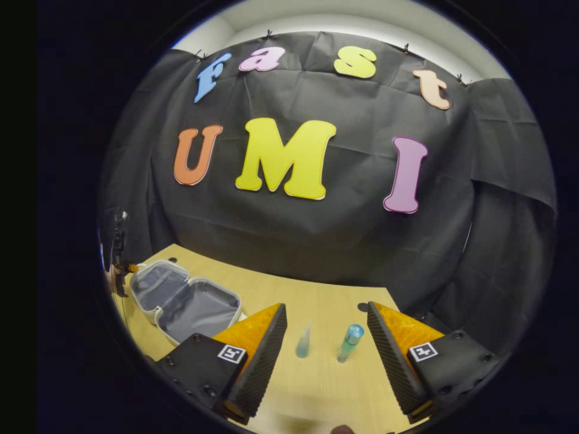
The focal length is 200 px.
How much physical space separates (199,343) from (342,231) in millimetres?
712

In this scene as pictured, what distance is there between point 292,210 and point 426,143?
0.649 metres

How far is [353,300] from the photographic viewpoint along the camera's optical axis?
26.40 inches

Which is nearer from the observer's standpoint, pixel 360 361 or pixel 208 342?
pixel 208 342

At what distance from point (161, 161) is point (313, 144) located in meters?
0.822

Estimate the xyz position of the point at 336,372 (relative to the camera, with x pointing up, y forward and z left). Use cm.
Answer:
(-43.0, 32.9, -9.4)

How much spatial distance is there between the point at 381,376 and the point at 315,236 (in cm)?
60.2

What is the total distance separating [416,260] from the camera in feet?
2.364

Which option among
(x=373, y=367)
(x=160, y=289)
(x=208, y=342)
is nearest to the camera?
(x=208, y=342)

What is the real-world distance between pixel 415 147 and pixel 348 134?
0.274 metres

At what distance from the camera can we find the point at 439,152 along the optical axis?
62.8 cm

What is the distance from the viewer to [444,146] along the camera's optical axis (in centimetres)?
62.1

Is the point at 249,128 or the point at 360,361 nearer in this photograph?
the point at 360,361

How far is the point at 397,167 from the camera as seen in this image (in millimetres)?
657

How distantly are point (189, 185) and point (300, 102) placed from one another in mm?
654

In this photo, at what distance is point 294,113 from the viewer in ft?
2.372

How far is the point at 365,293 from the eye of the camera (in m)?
0.725

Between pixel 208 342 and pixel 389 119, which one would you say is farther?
pixel 389 119

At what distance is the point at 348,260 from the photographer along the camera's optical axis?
764 mm

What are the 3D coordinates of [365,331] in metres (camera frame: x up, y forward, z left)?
(-0.406, 0.491, -0.227)

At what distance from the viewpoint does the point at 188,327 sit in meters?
0.417

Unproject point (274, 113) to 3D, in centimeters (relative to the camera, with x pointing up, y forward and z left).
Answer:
(50.4, 74.2, 8.1)

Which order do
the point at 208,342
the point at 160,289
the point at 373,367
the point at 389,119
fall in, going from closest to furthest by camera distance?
1. the point at 208,342
2. the point at 373,367
3. the point at 160,289
4. the point at 389,119
